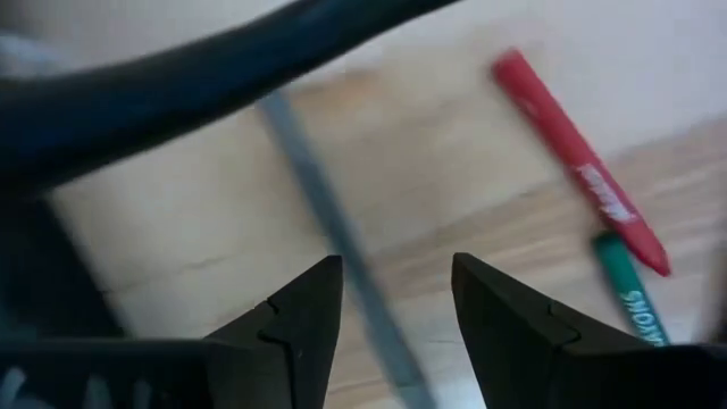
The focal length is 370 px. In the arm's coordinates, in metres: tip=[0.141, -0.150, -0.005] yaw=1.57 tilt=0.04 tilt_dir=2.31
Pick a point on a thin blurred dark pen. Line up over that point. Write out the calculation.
Thin blurred dark pen: pixel (340, 245)
Where the gripper would land: (396, 257)
Gap right in the picture ≈ -0.018 m
Gap up in the picture ≈ 0.004 m
Picture right, in the arm's axes = (cos(yaw), sin(yaw)) = (cos(1.57), sin(1.57)) = (0.001, 1.000)
Picture up, in the arm's axes = (-sin(yaw), cos(yaw)) = (-1.000, 0.001)
Move = gap right · picture right + gap up · picture up = -0.018 · (0.001, 1.000) + 0.004 · (-1.000, 0.001) = (-0.004, -0.018) m
New position = tip + move = (0.141, -0.150) + (-0.004, -0.018) = (0.137, -0.168) m
Length of the move = √((-0.004)² + (-0.018)²) = 0.018 m
Already lined up (within 0.02 m)? 0.018 < 0.02, so yes
